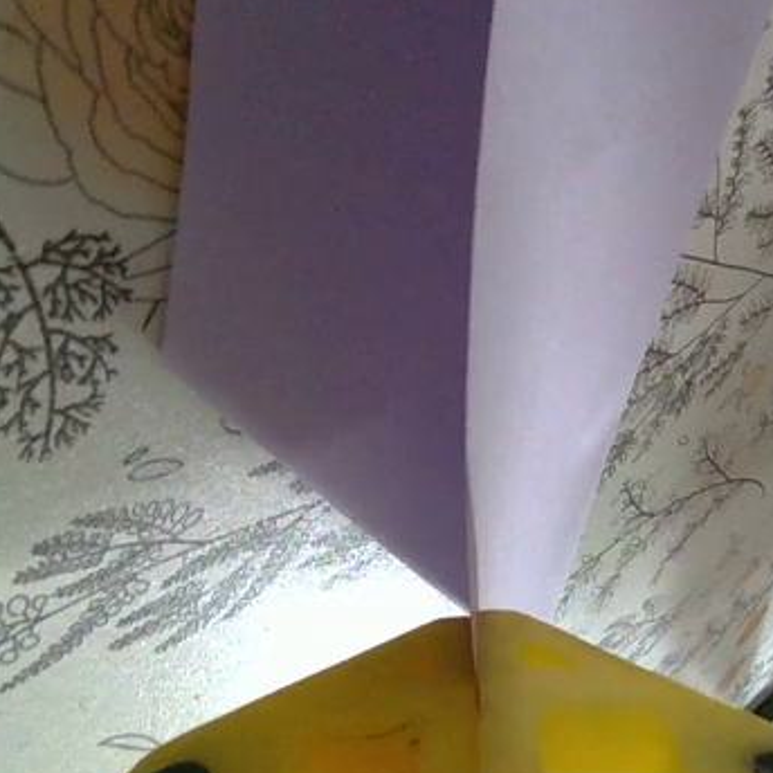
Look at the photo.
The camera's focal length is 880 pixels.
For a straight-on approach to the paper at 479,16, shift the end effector 0.1 cm left and 6.5 cm up.
